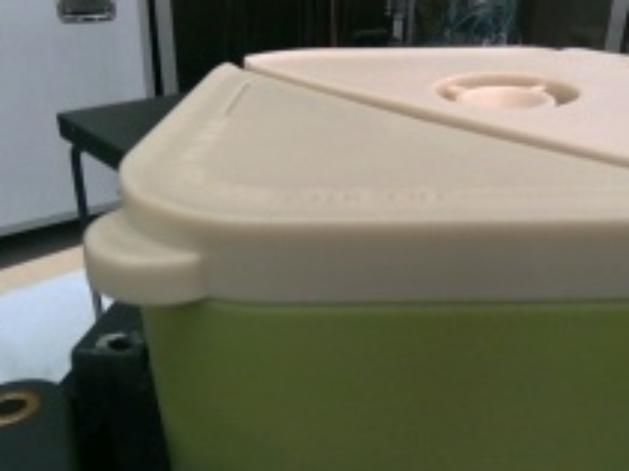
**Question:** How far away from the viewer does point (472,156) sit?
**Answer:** Depth: 6.2 centimetres.

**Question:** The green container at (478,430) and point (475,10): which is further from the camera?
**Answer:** Point (475,10) sits farther back.

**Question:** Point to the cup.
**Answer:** No cup in view, so I can't say.

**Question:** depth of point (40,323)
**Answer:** The camera is 58.3 centimetres from point (40,323).

